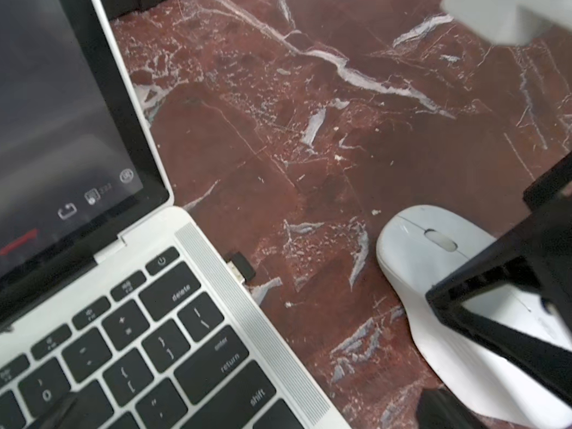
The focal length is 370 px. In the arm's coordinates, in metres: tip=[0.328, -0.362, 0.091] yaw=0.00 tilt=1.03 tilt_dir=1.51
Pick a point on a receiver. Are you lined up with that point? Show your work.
Receiver: at (243, 265)
Spot straight below the gripper: (238, 418)
Offset right in the picture ≈ 0.002 m
Offset up in the picture ≈ 0.064 m
Picture right, in the arm's axes = (cos(yaw), sin(yaw)) = (cos(0.00), sin(0.00)) = (1.000, 0.000)
Picture up, in the arm's axes = (-sin(yaw), cos(yaw)) = (0.000, 1.000)
Move = offset right × picture right + offset up × picture up = 0.002 × (1.000, 0.000) + 0.064 × (0.000, 1.000) = (0.002, 0.064) m
Target = tip + move = (0.328, -0.362) + (0.002, 0.064) = (0.330, -0.298) m
Length of the move = √(0.002² + 0.064²) = 0.064 m
Lined up (within 0.02 m)? 0.064 ≥ 0.02, so no
